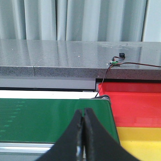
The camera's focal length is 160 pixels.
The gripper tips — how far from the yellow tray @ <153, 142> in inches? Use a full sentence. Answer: The straight-line distance between the gripper tips and the yellow tray @ <153, 142> is 12.6 inches.
